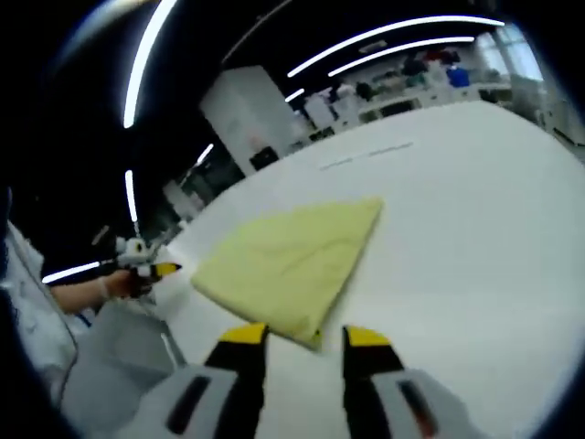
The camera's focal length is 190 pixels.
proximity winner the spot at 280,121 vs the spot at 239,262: the spot at 239,262
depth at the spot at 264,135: 261.0 cm
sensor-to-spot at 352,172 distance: 41.1 cm
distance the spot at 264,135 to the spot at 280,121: 50.9 cm
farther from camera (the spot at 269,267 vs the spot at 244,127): the spot at 244,127
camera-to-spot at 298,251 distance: 26.3 cm
